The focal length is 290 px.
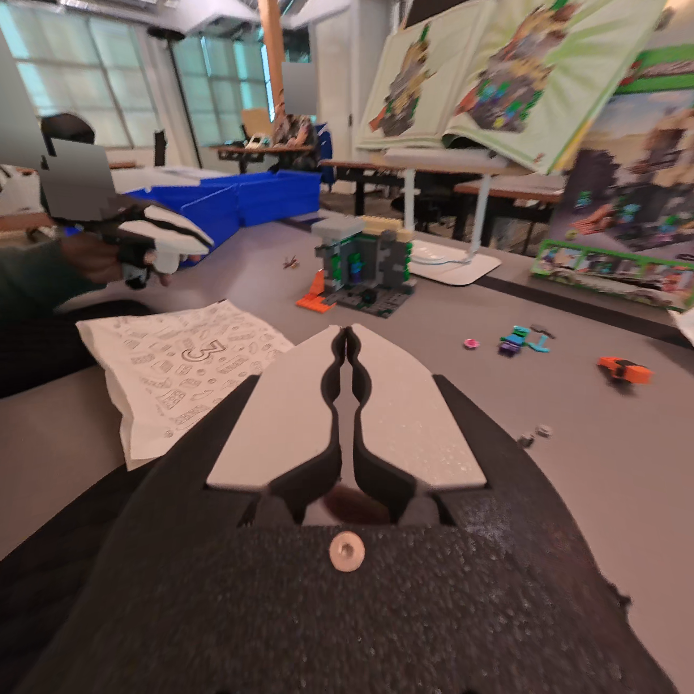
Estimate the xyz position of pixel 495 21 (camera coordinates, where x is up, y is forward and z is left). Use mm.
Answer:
(409, 366, -186)

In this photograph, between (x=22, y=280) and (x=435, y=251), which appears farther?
(x=435, y=251)

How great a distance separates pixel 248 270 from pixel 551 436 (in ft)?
1.620

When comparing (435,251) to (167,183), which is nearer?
(435,251)

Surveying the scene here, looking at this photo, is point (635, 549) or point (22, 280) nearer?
point (635, 549)

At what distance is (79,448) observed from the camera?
224mm

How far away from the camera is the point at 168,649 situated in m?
0.040

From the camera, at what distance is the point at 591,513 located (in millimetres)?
180

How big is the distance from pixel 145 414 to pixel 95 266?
259mm

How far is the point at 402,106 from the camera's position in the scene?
1.562 ft

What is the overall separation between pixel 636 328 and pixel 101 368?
0.608 meters

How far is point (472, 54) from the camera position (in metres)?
0.399

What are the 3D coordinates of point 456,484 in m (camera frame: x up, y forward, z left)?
(-0.030, 0.064, -0.024)

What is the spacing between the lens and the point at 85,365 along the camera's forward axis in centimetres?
30.1

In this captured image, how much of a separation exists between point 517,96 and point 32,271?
59.4 centimetres

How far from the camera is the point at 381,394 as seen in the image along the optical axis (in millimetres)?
88

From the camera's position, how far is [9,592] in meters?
0.137
